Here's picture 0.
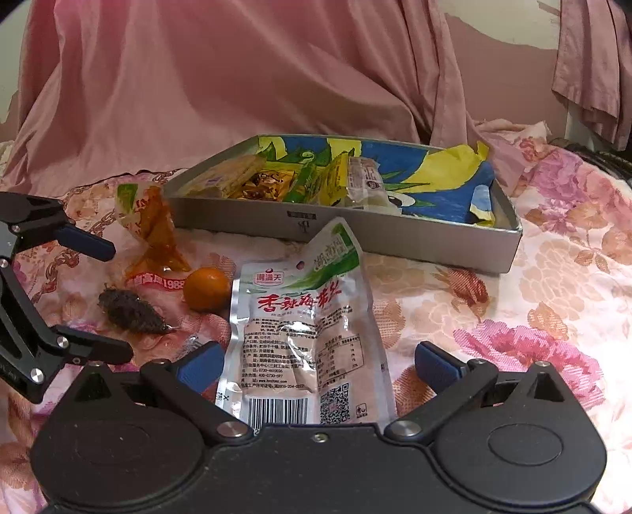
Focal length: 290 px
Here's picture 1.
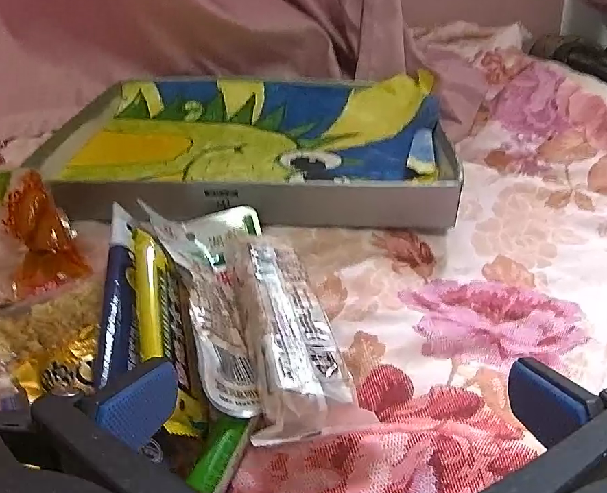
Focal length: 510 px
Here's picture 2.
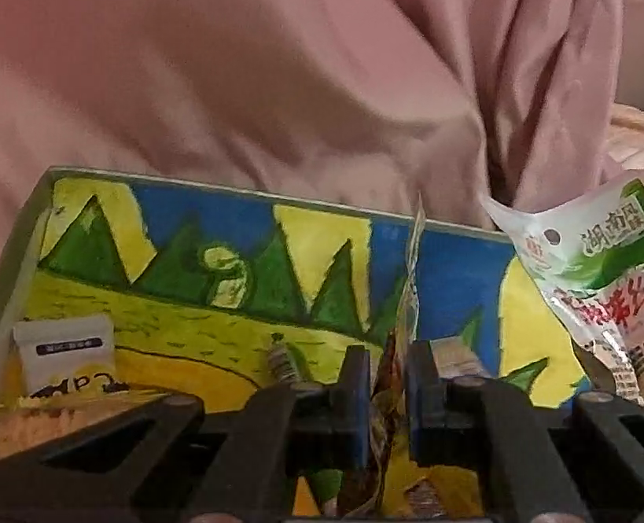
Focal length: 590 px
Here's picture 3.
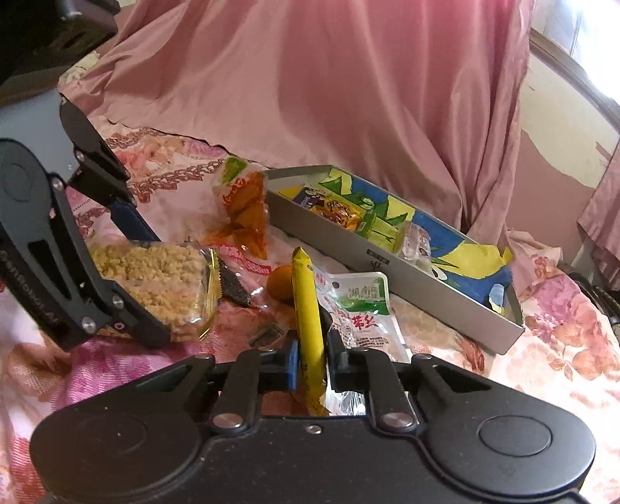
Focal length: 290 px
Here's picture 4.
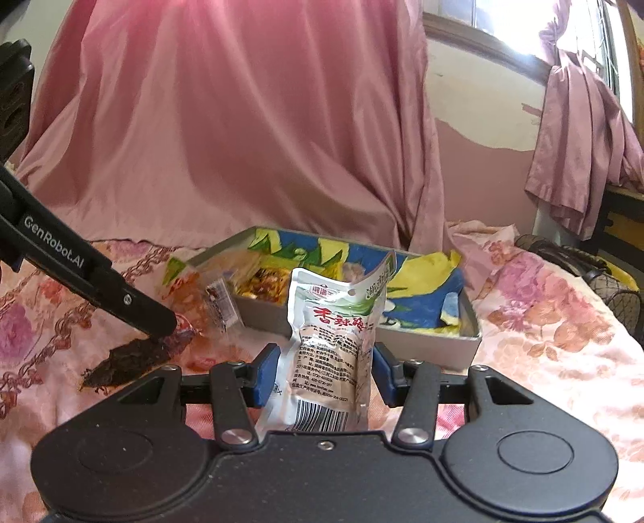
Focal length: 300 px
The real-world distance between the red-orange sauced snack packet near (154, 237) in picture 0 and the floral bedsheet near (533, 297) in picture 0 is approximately 0.309 meters.
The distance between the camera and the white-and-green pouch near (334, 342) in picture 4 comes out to 0.158 meters.
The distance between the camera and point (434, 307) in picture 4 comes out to 0.373 meters.
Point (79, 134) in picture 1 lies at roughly 0.470 meters from the camera.
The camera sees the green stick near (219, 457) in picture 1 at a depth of 0.217 meters.
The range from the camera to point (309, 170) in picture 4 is 0.451 meters.
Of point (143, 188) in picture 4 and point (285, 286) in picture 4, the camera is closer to point (285, 286) in picture 4.
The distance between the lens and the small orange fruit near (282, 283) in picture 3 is 0.216 meters.
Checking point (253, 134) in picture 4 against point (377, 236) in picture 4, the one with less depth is point (253, 134) in picture 4.
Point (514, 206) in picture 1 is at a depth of 0.385 meters.
